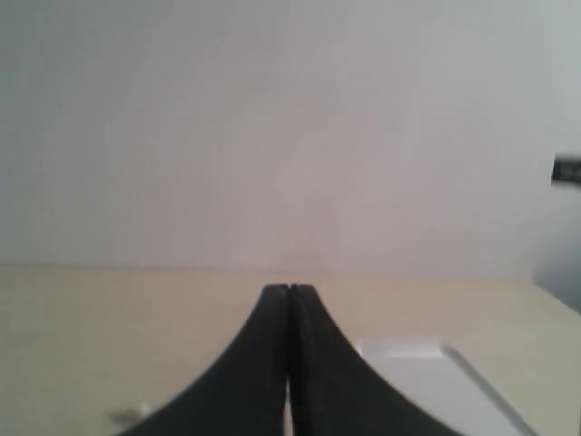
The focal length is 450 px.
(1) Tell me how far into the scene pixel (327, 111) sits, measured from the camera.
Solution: about 62.3 cm
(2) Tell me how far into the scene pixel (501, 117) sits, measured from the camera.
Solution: about 70.4 cm
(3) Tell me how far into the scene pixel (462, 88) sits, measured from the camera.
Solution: about 66.7 cm
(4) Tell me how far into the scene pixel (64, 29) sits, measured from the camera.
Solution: about 49.8 cm
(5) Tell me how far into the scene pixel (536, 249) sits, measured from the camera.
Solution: about 83.7 cm
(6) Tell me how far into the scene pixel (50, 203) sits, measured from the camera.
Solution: about 56.2 cm
